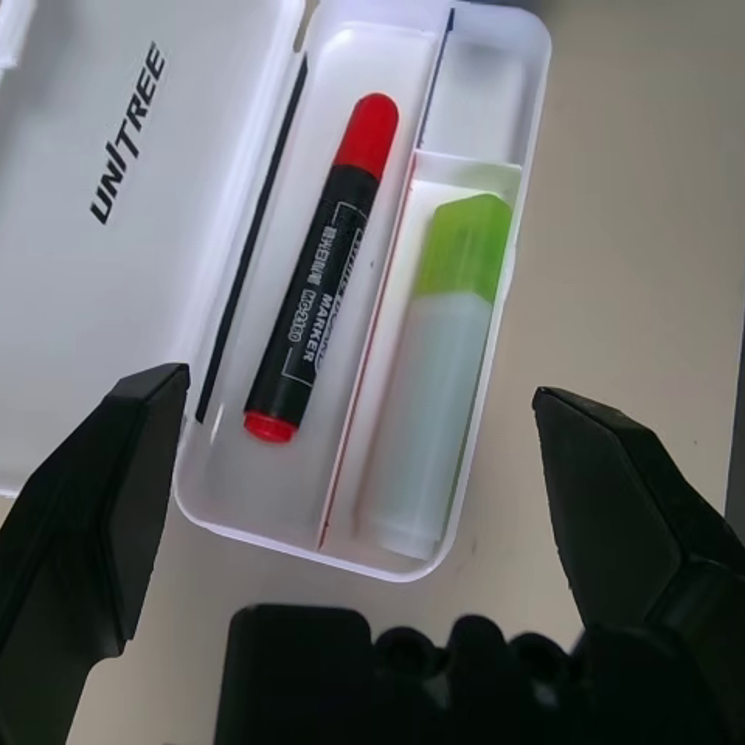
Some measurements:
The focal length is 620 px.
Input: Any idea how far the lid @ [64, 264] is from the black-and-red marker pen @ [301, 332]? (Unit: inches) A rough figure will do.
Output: 3 in
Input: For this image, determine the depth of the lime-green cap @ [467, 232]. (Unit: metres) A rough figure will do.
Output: Roughly 0.19 m.
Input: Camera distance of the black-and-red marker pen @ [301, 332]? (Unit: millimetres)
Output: Around 190 mm.
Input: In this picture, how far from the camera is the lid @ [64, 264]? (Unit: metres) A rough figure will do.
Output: The camera is 0.15 m from the lid @ [64, 264].
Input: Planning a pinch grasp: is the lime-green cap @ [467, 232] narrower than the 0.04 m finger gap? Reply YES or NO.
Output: YES
